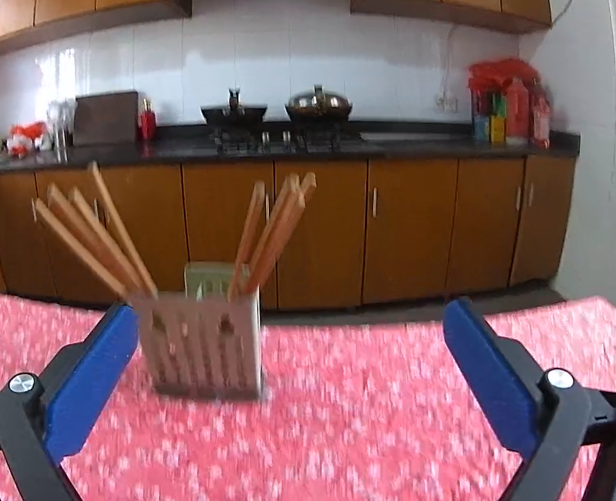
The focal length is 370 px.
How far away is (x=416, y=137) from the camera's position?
181.1cm

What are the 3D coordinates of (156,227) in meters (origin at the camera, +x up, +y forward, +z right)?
(0.082, 1.402, -0.611)

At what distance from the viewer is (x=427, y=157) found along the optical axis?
4.530 feet

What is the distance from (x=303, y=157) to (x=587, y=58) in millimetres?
1470

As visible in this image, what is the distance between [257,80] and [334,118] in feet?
1.709

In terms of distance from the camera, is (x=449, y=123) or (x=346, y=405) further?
(x=449, y=123)

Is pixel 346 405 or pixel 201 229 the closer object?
pixel 346 405

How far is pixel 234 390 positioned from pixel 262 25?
1.798 m

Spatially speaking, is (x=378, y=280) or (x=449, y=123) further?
(x=449, y=123)

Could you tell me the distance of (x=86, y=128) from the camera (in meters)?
1.649

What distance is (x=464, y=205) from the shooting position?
1469mm

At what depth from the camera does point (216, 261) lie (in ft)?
4.849

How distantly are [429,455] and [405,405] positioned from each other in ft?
0.247

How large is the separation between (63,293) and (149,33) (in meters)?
1.415

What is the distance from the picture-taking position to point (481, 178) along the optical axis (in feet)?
4.687

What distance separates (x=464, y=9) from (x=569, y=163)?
35.99 inches

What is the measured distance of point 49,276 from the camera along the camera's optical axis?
146.0 centimetres

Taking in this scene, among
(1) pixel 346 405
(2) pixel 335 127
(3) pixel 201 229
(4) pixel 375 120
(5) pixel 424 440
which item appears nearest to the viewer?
(5) pixel 424 440

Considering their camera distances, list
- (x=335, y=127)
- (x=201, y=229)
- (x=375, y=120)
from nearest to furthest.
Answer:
(x=201, y=229) < (x=335, y=127) < (x=375, y=120)

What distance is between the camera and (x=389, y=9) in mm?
1521

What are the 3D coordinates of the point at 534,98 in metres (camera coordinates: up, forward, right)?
(0.705, 1.470, 1.145)

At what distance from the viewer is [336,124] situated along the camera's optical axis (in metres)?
1.562

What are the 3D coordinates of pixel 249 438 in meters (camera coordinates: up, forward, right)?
(-0.185, 0.324, -0.054)
